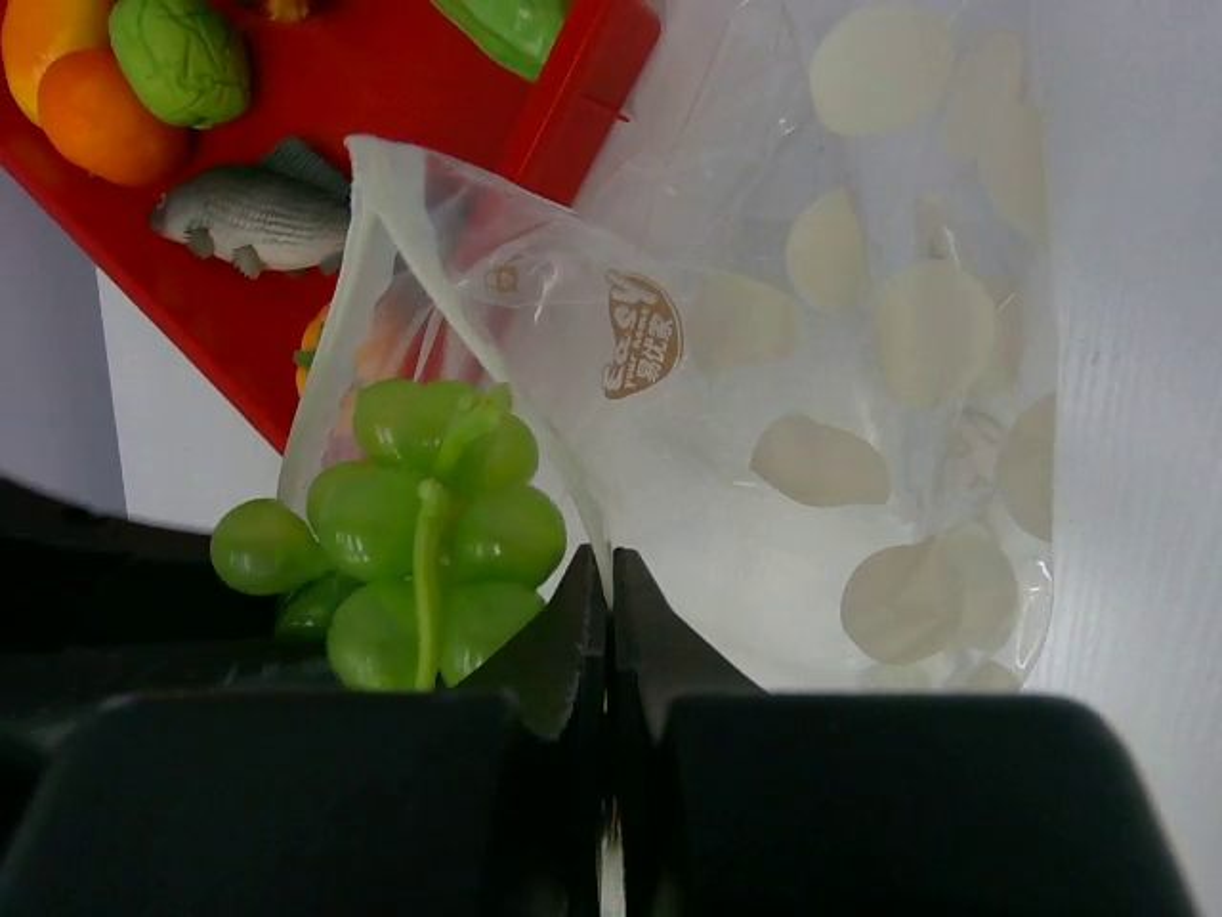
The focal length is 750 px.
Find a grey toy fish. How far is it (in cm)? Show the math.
Position in the image: (273, 214)
Opposite edges: (246, 166), (254, 278)
Size in the image = sqrt((254 - 246)^2 + (278 - 166)^2) = 112 px
Real size: about 6.6 cm
Distance = focal length * real size / size in the image = 750 * 6.6 / 112 = 44.2 cm
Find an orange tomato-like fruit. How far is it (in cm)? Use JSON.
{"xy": [96, 119], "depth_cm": 43.3}
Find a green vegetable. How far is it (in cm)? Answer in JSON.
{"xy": [180, 56], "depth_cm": 40.4}
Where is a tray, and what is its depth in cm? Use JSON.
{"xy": [384, 67], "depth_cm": 40.7}
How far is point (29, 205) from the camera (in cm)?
56.1
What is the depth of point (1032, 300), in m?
0.29
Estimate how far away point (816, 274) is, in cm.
32.3
